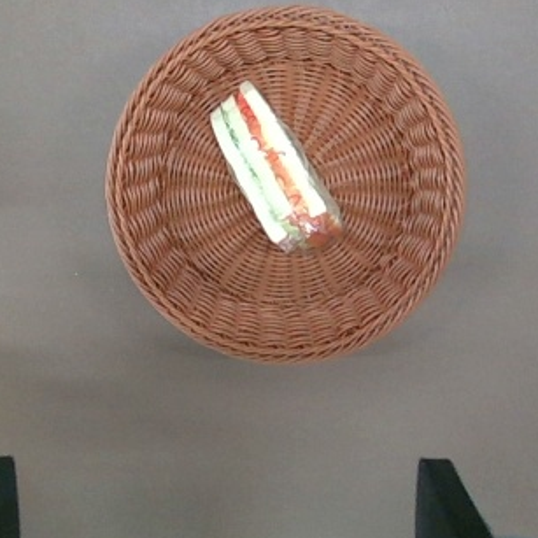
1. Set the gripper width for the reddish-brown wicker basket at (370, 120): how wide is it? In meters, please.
Close to 0.293 m.
